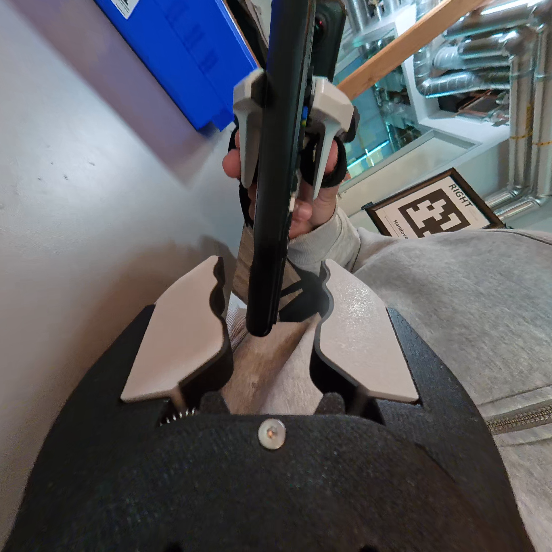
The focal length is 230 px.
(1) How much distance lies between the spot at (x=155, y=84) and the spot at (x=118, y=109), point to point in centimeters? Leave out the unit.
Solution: 12.0
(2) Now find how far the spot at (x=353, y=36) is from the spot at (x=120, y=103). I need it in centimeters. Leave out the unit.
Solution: 695.5
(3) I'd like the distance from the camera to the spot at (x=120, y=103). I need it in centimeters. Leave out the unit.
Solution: 19.8
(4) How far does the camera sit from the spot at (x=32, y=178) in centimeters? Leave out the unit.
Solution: 11.2
